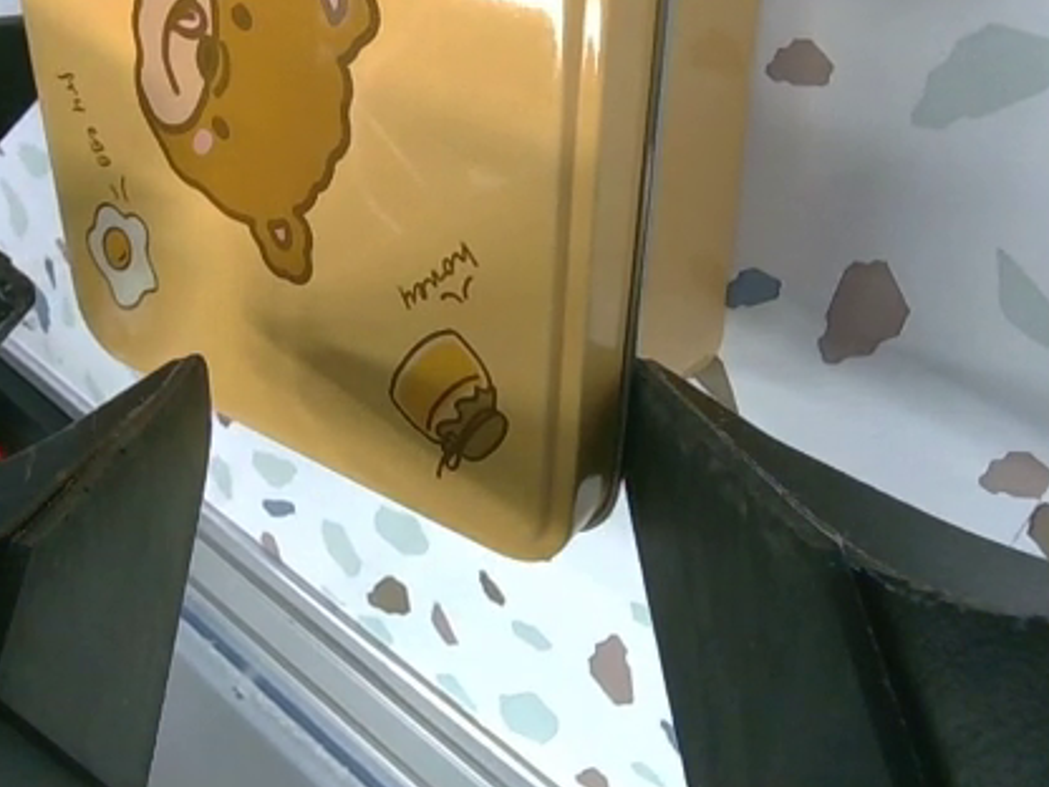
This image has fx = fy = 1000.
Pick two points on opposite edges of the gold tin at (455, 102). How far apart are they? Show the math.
Actual size ≈ 12.4 cm
Opposite edges: (41, 102), (745, 102)
Size in the image = 745 - 41 = 704 px
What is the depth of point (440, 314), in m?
0.14
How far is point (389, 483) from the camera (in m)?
0.16
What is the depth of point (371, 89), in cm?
13.0
